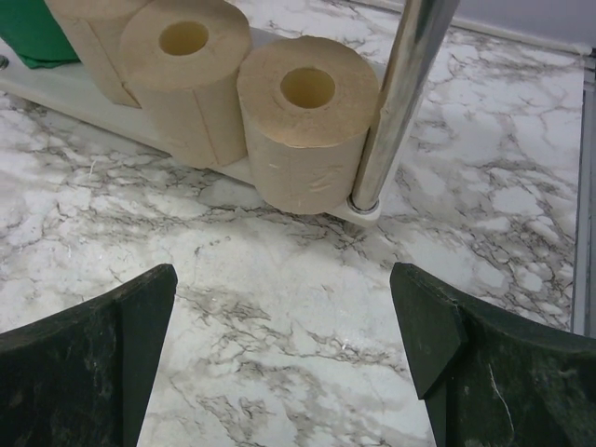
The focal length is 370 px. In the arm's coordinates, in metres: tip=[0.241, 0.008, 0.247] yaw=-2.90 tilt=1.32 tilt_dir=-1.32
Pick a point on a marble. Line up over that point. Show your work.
Marble: at (284, 354)
Where the gripper would land: (292, 346)
Offset right in the picture ≈ -0.008 m
Offset up in the picture ≈ -0.007 m
Picture right, in the arm's axes = (cos(yaw), sin(yaw)) = (cos(-2.90), sin(-2.90)) = (-0.971, -0.239)
Picture up, in the arm's axes = (-sin(yaw), cos(yaw)) = (0.239, -0.971)
Move = offset right × picture right + offset up × picture up = -0.008 × (-0.971, -0.239) + (-0.007) × (0.239, -0.971) = (0.006, 0.009) m
Goal = tip + move = (0.241, 0.008) + (0.006, 0.009) = (0.247, 0.017) m
Distance to move = √(0.006² + 0.009²) = 0.011 m
Lined up before the move (within 0.02 m)? 0.011 < 0.02, so yes
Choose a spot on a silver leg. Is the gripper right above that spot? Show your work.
Silver leg: at (425, 20)
Where the gripper would land: (292, 346)
Offset right in the picture ≈ 0.067 m
Offset up in the picture ≈ 0.112 m
Picture right, in the arm's axes = (cos(yaw), sin(yaw)) = (cos(-2.90), sin(-2.90)) = (-0.971, -0.239)
Picture up, in the arm's axes = (-sin(yaw), cos(yaw)) = (0.239, -0.971)
Move = offset right × picture right + offset up × picture up = 0.067 × (-0.971, -0.239) + 0.112 × (0.239, -0.971) = (-0.038, -0.125) m
Goal = tip + move = (0.241, 0.008) + (-0.038, -0.125) = (0.203, -0.117) m
Distance to move = √((-0.038)² + (-0.125)²) = 0.131 m
Lined up (within 0.02 m)? 0.131 ≥ 0.02, so no
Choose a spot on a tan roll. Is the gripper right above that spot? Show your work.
Tan roll: at (307, 88)
Where the gripper would land: (292, 346)
Offset right in the picture ≈ 0.015 m
Offset up in the picture ≈ 0.179 m
Picture right, in the arm's axes = (cos(yaw), sin(yaw)) = (cos(-2.90), sin(-2.90)) = (-0.971, -0.239)
Picture up, in the arm's axes = (-sin(yaw), cos(yaw)) = (0.239, -0.971)
Move = offset right × picture right + offset up × picture up = 0.015 × (-0.971, -0.239) + 0.179 × (0.239, -0.971) = (0.028, -0.177) m
Goal = tip + move = (0.241, 0.008) + (0.028, -0.177) = (0.269, -0.169) m
Distance to move = √(0.028² + (-0.177)²) = 0.179 m
Lined up (within 0.02 m)? 0.179 ≥ 0.02, so no
